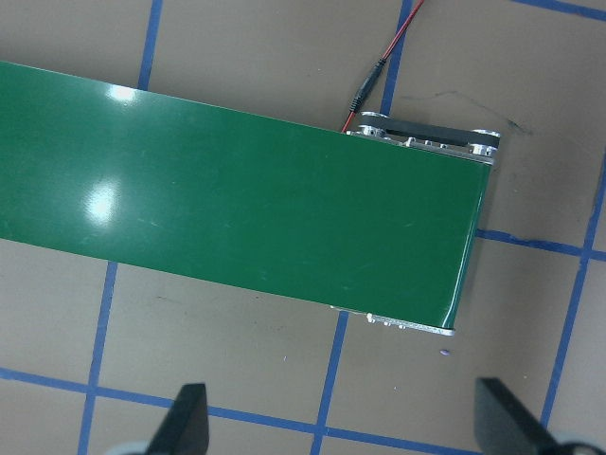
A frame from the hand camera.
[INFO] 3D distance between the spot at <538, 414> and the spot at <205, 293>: 15.0 inches
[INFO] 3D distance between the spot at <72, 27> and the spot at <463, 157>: 15.5 inches
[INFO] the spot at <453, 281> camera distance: 15.3 inches
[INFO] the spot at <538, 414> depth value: 18.6 inches
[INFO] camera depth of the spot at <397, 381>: 18.4 inches
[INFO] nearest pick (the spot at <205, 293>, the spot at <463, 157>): the spot at <463, 157>
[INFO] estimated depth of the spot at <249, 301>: 18.0 inches
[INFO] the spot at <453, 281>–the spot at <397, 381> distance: 5.7 inches
